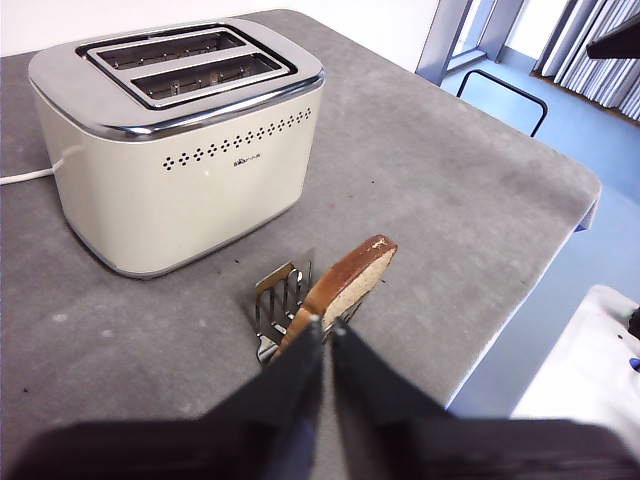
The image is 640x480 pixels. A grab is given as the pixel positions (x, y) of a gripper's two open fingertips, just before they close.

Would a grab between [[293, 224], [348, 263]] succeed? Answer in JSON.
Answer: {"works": false, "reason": "finger_hits_object"}

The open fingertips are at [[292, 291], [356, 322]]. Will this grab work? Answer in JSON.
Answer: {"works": true}

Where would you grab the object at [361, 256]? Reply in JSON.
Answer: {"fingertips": [[321, 270], [367, 308]]}

